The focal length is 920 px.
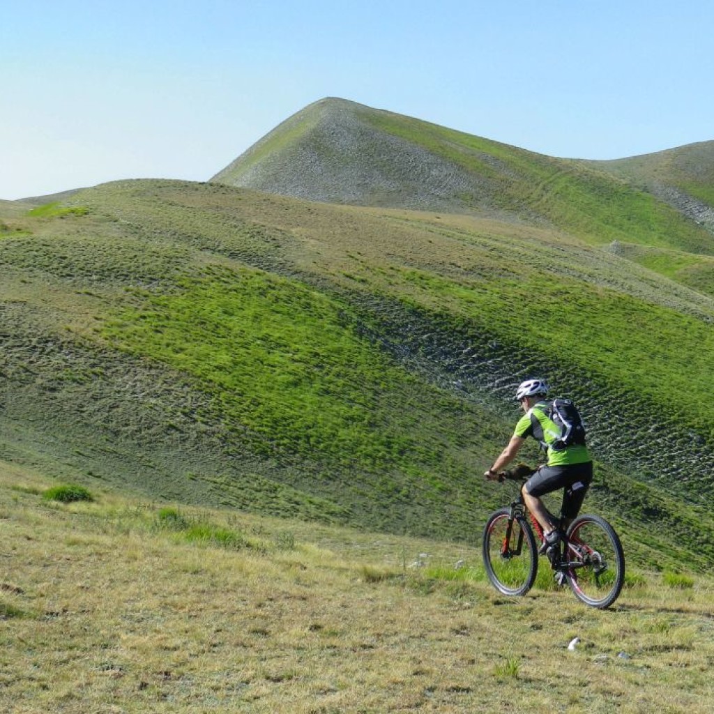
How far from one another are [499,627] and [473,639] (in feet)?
2.23

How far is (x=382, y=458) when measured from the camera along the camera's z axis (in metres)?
36.4

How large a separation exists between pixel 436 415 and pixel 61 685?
35.6 metres

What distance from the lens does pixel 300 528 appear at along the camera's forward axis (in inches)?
920

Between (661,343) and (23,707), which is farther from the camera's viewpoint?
(661,343)

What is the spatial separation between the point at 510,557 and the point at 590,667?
3.66 metres

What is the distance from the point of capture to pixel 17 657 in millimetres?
8047

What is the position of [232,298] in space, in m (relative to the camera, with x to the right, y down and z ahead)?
(-6.93, -3.28, 51.22)

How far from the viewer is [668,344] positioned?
6209 centimetres

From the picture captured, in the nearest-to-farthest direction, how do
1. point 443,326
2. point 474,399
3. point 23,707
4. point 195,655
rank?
point 23,707, point 195,655, point 474,399, point 443,326

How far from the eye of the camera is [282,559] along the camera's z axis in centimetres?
1361

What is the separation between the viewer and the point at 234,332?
1832 inches

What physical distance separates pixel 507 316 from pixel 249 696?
2103 inches

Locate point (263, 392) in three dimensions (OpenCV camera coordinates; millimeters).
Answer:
(-4101, 1540, 40219)

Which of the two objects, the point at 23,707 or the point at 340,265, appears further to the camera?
the point at 340,265

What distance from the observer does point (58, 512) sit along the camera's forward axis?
55.8ft

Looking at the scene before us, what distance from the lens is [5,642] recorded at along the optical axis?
836 cm

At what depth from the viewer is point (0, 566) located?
10.9m

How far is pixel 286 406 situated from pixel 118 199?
133 feet

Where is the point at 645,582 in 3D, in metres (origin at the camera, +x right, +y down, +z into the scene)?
(4.17, 3.26, 13.30)

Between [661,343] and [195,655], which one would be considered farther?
[661,343]

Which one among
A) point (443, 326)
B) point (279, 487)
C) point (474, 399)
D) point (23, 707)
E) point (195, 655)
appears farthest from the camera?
point (443, 326)

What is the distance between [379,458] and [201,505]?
35.9 ft
